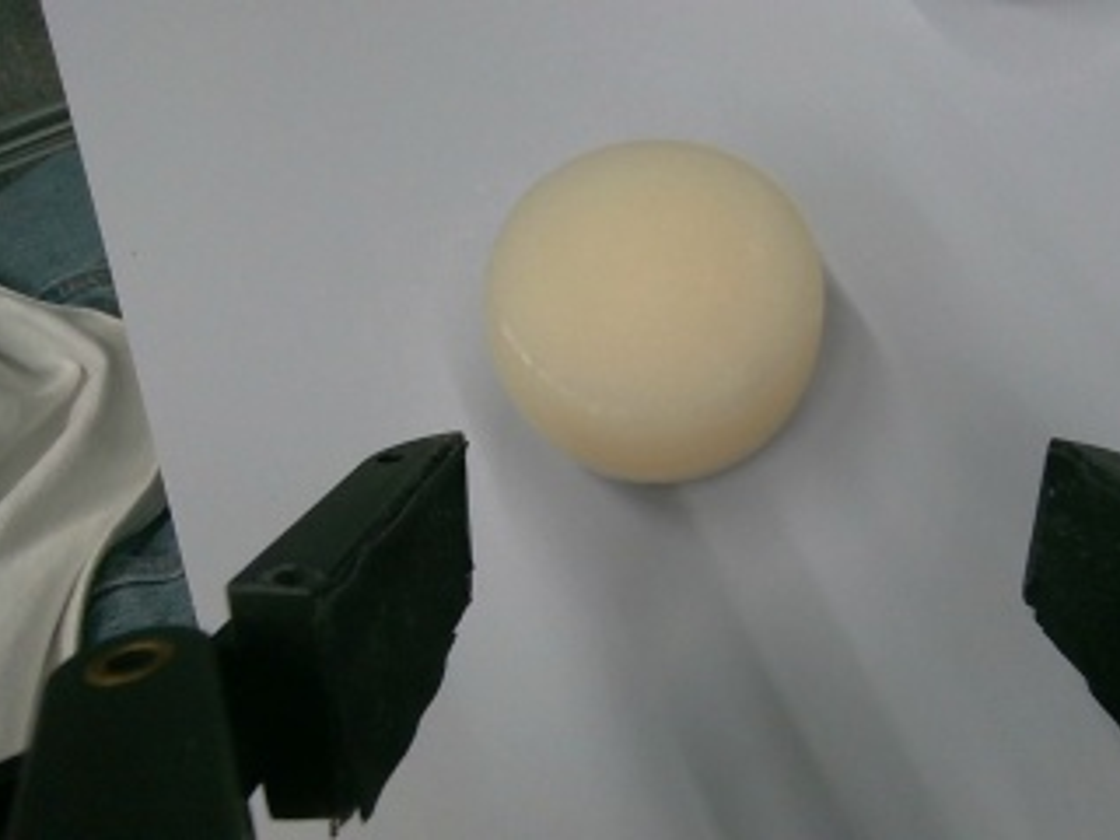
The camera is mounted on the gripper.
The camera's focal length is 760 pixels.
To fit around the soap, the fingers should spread six centimetres.
